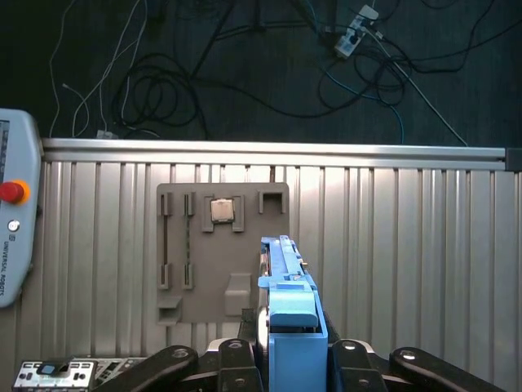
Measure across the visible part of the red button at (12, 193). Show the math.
Real span ≈ 2.9 cm
Edge pixels: (12, 182), (12, 202)
Span in the image = 202 - 182 = 20 px
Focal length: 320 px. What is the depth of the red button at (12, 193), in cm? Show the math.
Distance from the camera = focal length × real span / span in the image = 320 × 2.9 / 20 = 46.4 cm
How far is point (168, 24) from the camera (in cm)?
135.6
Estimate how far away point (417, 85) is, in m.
1.37
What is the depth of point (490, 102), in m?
1.37
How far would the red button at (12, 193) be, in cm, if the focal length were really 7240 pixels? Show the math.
Distance from the camera = focal length × real span / span in the image = 7240 × 2.9 / 20 = 1049.8 cm
